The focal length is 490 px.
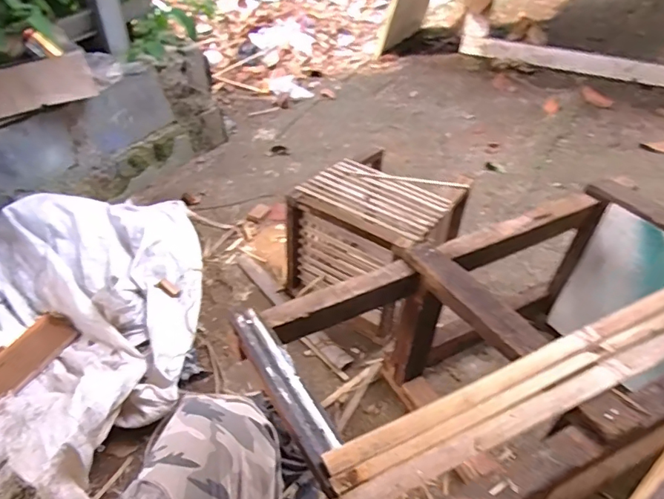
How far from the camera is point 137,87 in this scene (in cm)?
162.2

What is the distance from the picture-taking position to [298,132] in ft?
6.738

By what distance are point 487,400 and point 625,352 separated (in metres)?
0.217

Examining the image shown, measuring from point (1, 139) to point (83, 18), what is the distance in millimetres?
578

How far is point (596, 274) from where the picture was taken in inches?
43.38

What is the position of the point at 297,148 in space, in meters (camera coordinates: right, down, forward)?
(-0.148, -0.383, 1.957)

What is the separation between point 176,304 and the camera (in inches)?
48.58

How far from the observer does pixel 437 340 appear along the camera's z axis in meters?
1.083

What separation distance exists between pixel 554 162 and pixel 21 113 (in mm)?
1668

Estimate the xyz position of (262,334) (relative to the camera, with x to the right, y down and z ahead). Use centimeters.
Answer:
(-10.7, 12.9, 72.2)

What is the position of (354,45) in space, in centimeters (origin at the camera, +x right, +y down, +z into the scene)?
(9.2, -105.0, 273.7)

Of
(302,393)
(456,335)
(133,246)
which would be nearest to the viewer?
(302,393)

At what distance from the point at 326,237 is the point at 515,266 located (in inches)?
19.83

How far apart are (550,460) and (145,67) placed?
162.5 centimetres

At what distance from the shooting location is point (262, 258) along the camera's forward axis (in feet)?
4.659

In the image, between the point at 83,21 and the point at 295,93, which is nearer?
the point at 83,21

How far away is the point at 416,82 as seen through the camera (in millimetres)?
2359

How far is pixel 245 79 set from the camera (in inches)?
93.72

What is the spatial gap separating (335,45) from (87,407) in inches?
93.41

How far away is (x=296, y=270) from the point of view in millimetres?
1273

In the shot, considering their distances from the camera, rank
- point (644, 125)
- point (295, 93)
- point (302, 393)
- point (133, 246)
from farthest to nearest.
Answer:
point (295, 93) → point (644, 125) → point (133, 246) → point (302, 393)

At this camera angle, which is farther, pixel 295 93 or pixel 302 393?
pixel 295 93
